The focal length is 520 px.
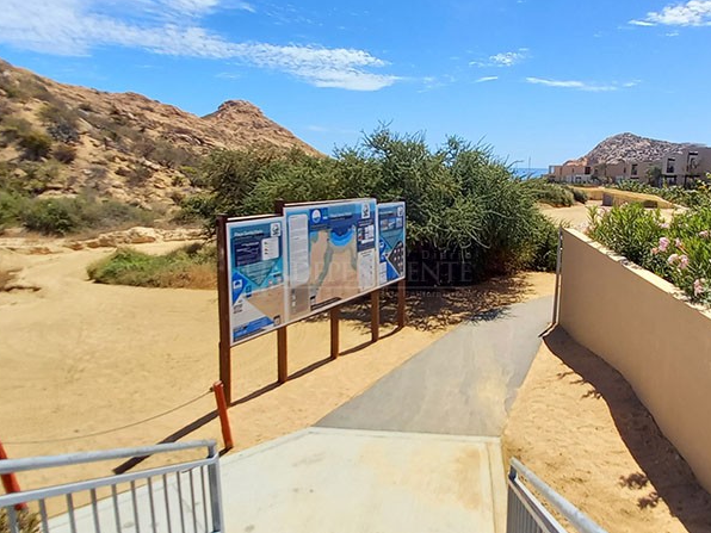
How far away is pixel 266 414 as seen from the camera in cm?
655

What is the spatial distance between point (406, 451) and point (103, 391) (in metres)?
4.83

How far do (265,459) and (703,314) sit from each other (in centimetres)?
441

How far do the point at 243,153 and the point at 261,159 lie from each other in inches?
35.3

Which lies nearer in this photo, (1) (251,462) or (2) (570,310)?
(1) (251,462)

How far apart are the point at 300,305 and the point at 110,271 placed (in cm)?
984

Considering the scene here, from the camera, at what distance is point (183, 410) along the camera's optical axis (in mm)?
6960

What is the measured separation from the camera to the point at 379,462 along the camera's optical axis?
521 centimetres

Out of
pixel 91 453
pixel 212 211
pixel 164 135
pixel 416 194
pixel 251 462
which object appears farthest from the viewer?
pixel 164 135

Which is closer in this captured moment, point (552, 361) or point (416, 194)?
point (552, 361)

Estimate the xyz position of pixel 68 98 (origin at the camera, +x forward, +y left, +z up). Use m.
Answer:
(45.29, 24.90, 14.60)

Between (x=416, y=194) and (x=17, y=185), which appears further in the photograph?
(x=17, y=185)

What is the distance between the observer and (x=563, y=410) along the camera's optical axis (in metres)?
6.26

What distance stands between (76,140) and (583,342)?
36481mm

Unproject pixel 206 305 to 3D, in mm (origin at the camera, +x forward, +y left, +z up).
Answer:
(12407, 3529, -933)

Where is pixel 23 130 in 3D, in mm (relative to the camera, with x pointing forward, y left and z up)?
(32207, 20498, 8397)

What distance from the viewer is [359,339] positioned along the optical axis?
985 cm

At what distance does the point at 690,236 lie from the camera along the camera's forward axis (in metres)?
7.27

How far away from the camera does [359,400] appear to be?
6.85 meters

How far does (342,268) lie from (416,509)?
15.0 feet

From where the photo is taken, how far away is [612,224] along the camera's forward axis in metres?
8.66

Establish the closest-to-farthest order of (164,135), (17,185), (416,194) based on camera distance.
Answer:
(416,194)
(17,185)
(164,135)

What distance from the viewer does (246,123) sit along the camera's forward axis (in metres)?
71.5
